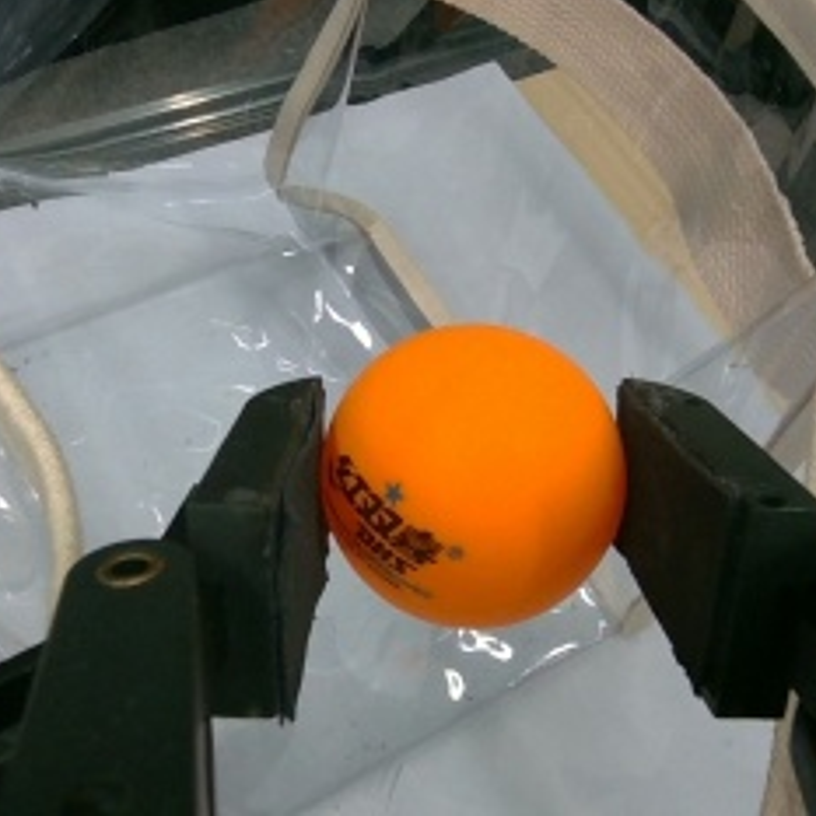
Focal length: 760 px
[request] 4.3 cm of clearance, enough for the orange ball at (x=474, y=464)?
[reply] yes
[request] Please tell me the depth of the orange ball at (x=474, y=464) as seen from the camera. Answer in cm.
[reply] It's 7.3 cm away.
